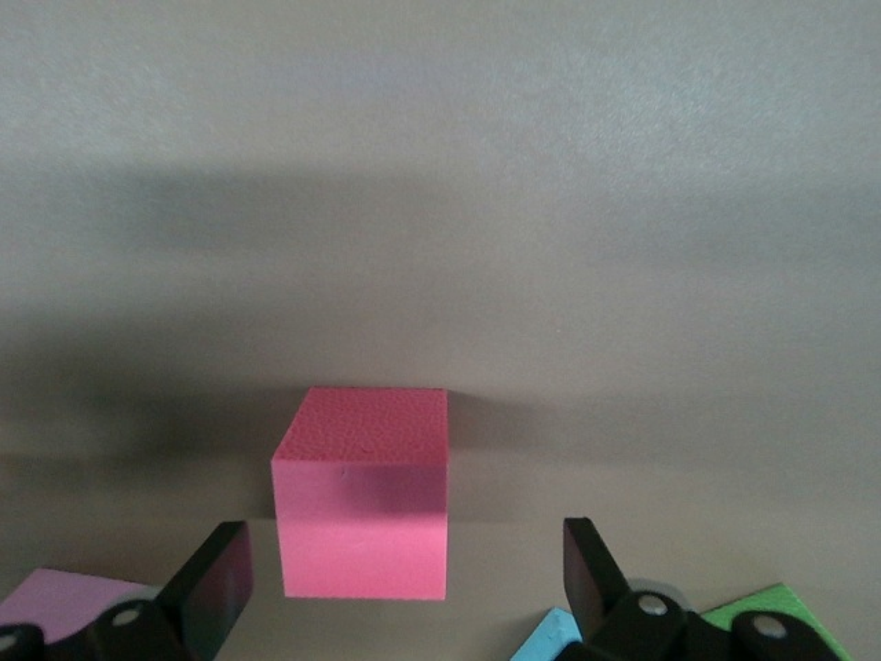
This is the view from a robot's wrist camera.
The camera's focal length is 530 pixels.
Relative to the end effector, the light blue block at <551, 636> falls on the right.
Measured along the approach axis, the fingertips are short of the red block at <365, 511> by 1.7 centimeters.
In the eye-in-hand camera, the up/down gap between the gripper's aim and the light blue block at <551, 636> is 10.2 centimeters down.
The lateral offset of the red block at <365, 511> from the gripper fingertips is 1.6 centimeters left.
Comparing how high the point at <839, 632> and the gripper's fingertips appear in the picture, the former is lower.
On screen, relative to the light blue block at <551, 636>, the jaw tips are higher.
